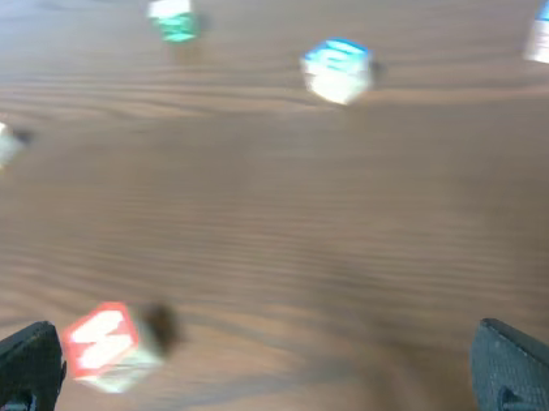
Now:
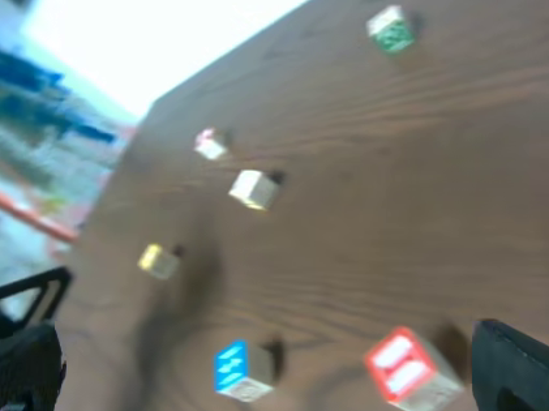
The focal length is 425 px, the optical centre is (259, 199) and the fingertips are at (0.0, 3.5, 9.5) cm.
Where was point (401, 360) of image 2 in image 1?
[105, 336]
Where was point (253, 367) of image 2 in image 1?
out of view
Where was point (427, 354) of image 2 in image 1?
[135, 330]
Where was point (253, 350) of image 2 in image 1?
out of view
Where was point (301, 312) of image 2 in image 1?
[13, 286]
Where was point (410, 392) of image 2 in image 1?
[106, 367]
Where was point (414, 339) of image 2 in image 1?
[125, 315]
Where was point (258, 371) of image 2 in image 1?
out of view
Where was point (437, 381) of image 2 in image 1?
[136, 355]
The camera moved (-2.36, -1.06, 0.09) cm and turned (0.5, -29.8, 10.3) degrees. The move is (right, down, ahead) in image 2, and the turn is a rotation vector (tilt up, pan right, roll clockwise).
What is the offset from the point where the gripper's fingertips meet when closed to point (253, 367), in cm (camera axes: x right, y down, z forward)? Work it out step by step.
Same point in image 1: out of view, so can't triangulate
Depth by eye ≈ 30.4 cm
Right of the camera = (x - centre x) · depth / focal length = (253 - 259) · 30.4 / 425 = -0.4 cm
Down from the camera = (y - centre y) · depth / focal length = (367 - 199) · 30.4 / 425 = 12.0 cm
Offset = (right, down, depth) - fingertips = (-0.4, 12.0, 30.4) - (0.0, 3.5, 9.5) = (-0.4, 8.5, 20.9) cm
Would closing now pinch that exact spot? no
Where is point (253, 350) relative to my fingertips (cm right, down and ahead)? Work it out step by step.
Same point in image 1: out of view, so can't triangulate
Depth by eye ≈ 31.5 cm
Right of the camera = (x - centre x) · depth / focal length = (253 - 259) · 31.5 / 425 = -0.4 cm
Down from the camera = (y - centre y) · depth / focal length = (350 - 199) · 31.5 / 425 = 11.2 cm
Offset = (right, down, depth) - fingertips = (-0.4, 11.2, 31.5) - (0.0, 3.5, 9.5) = (-0.4, 7.7, 22.0) cm
Would closing now pinch that exact spot? no
